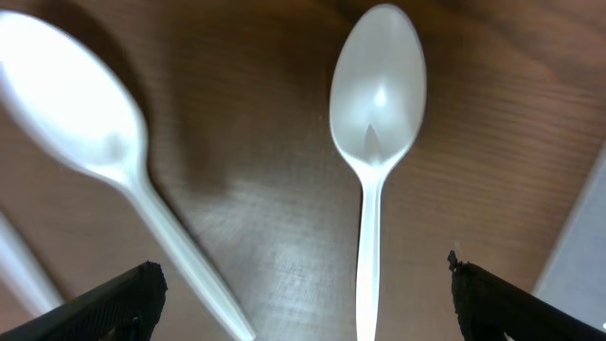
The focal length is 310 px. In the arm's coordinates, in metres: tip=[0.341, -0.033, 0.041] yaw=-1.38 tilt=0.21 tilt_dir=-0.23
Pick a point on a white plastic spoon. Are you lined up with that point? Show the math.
White plastic spoon: pixel (377, 90)
Where the gripper would land: (294, 215)
Gap right in the picture: about 0.031 m
Gap up in the picture: about 0.056 m
Picture right, in the arm's axes = (cos(yaw), sin(yaw)) = (cos(-1.38), sin(-1.38)) = (0.190, -0.982)
Picture up, in the arm's axes = (-sin(yaw), cos(yaw)) = (0.982, 0.190)
Move = gap right * picture right + gap up * picture up = 0.031 * (0.190, -0.982) + 0.056 * (0.982, 0.190) = (0.061, -0.020) m
Target = tip + move = (0.341, -0.033) + (0.061, -0.020) = (0.402, -0.053) m
Distance to move = sqrt(0.061^2 + (-0.020)^2) = 0.064 m
Lined up (within 0.02 m)? 0.064 >= 0.02, so no
